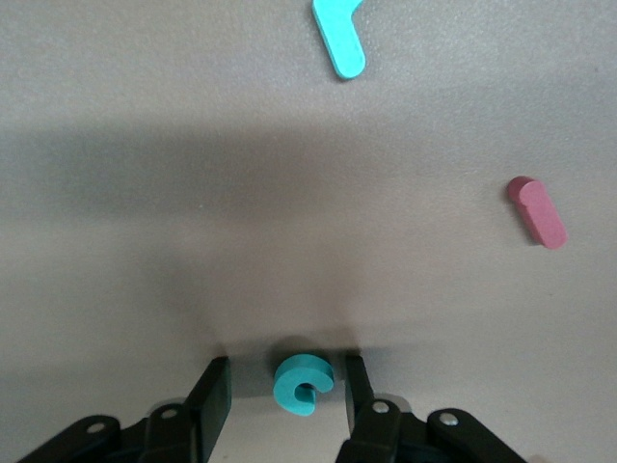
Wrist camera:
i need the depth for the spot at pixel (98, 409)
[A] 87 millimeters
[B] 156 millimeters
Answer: [B]
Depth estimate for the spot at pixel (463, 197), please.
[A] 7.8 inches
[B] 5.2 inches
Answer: [B]
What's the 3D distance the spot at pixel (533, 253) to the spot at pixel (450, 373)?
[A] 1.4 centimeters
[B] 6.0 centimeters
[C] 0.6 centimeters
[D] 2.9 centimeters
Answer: [B]
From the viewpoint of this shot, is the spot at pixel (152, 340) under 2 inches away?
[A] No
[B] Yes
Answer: [A]
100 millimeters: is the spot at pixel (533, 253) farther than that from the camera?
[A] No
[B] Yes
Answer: [B]
